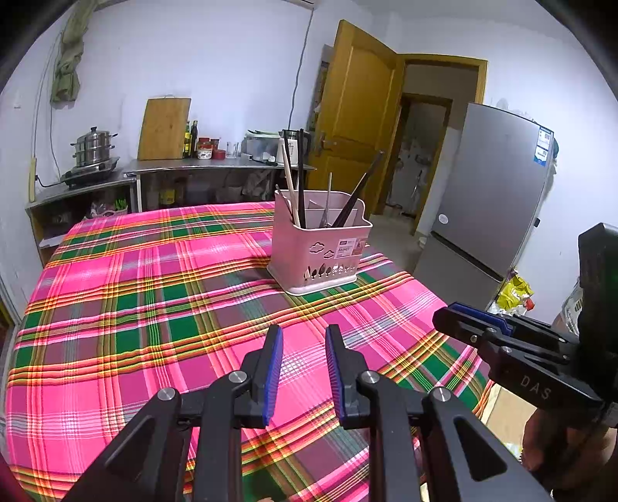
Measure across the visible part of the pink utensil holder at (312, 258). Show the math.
Real span ≈ 15.4 cm
Edge pixels: (272, 239), (363, 249)
Span in pixels = √((363 - 272)² + (249 - 239)²) = 92 px
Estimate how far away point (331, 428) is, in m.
0.196
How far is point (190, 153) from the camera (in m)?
1.330
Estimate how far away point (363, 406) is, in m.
0.066
